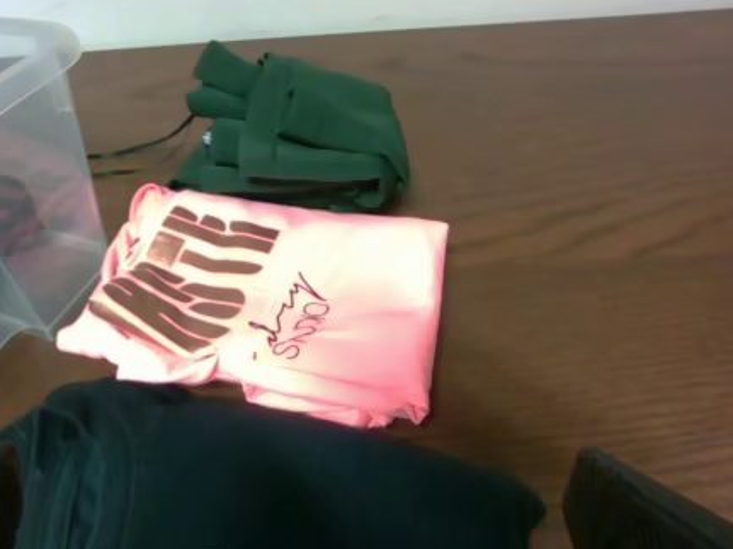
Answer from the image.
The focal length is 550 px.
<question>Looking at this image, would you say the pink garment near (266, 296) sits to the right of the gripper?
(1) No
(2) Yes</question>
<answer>1</answer>
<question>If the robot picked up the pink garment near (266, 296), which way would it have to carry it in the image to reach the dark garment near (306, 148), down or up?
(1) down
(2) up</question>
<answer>2</answer>
